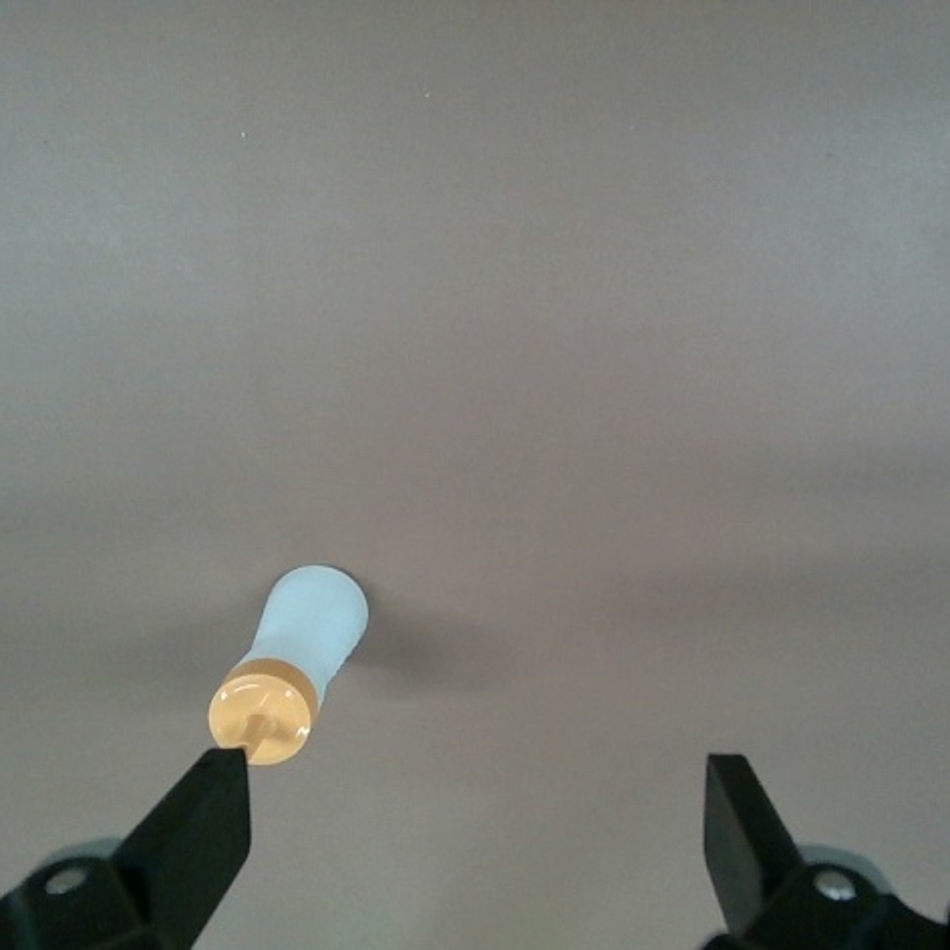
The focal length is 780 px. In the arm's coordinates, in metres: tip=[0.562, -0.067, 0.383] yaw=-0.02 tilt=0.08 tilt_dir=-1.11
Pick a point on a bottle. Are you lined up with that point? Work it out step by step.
Bottle: pixel (294, 667)
Where the gripper would land: (492, 469)
Offset right in the image: about -0.108 m
Offset up in the image: about -0.085 m
Image right, in the arm's axes = (cos(yaw), sin(yaw)) = (cos(-0.02), sin(-0.02)) = (1.000, -0.020)
Image up, in the arm's axes = (-sin(yaw), cos(yaw)) = (0.020, 1.000)
Move = offset right * image right + offset up * image up = -0.108 * (1.000, -0.020) + (-0.085) * (0.020, 1.000) = (-0.110, -0.083) m
Goal = tip + move = (0.562, -0.067) + (-0.110, -0.083) = (0.452, -0.150) m
Distance to move = sqrt((-0.110)^2 + (-0.083)^2) = 0.138 m
Lined up (within 0.02 m)? 0.138 >= 0.02, so no
